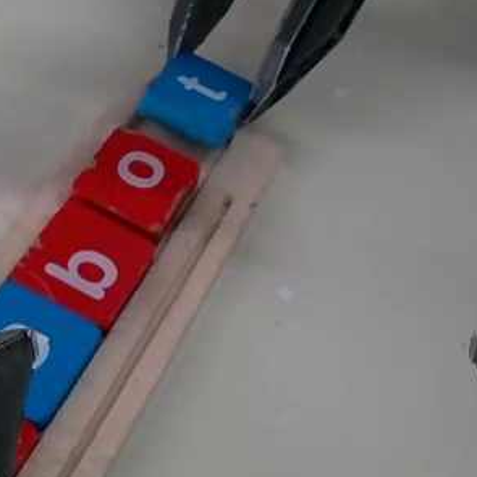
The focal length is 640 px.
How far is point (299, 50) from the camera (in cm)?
20.7
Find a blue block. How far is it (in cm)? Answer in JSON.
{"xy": [194, 97], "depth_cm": 21.5}
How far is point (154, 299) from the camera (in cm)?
18.9
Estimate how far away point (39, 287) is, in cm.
18.0
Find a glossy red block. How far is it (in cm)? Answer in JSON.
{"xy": [141, 181], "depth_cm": 19.9}
